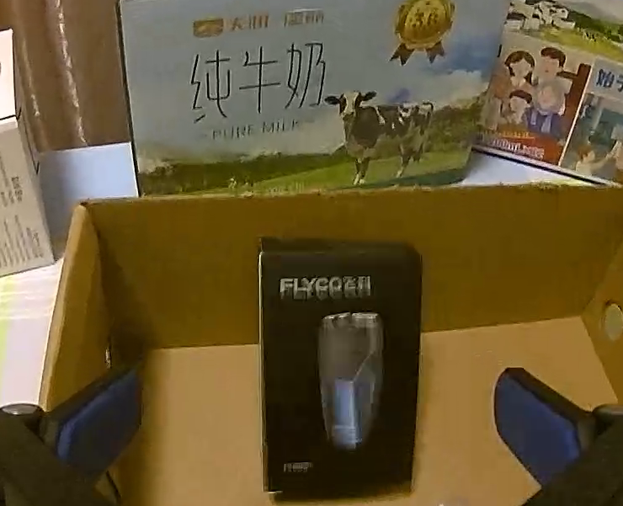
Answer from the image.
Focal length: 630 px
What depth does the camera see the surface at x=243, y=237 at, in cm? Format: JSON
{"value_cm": 32.8}

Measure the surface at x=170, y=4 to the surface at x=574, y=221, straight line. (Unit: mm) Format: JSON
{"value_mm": 269}

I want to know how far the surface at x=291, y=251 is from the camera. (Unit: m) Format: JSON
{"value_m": 0.300}

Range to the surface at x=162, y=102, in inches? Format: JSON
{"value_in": 14.8}

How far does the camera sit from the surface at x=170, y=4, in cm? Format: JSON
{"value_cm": 33.2}

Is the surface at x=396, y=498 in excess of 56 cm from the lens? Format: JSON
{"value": false}

